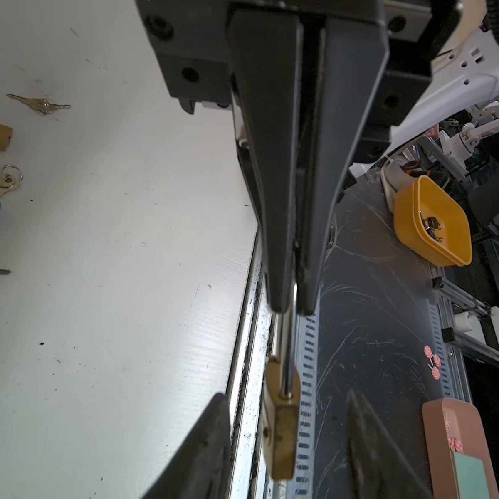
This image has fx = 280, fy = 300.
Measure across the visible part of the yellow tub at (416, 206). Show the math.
Real span ≈ 26.0 cm
Opposite edges: (397, 193), (471, 260)
Span in pixels = √((471 - 397)² + (260 - 193)²) = 100 px
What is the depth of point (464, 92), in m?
0.31
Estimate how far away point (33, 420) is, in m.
0.22
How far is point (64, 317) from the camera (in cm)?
25.8
